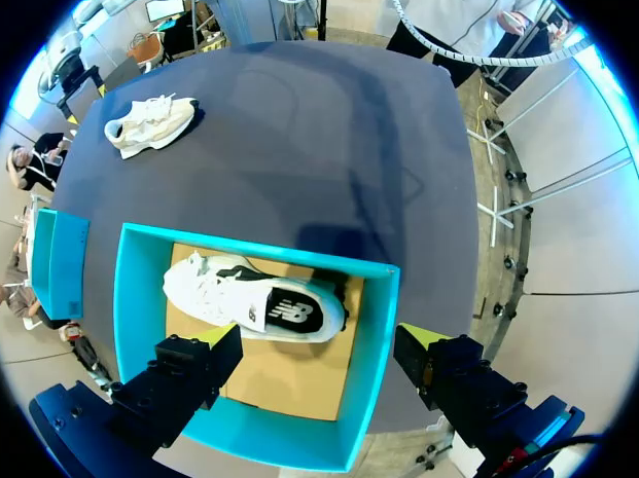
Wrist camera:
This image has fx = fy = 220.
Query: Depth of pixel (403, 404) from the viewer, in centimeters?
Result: ~30.2 centimeters
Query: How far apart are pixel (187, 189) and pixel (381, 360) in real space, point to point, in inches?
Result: ~17.3 inches
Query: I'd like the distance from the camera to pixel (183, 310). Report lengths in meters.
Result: ~0.277 meters
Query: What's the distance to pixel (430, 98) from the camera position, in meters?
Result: ~0.417 meters
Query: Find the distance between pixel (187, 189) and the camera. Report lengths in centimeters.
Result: ~37.4 centimeters
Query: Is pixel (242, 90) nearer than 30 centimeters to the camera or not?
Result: No
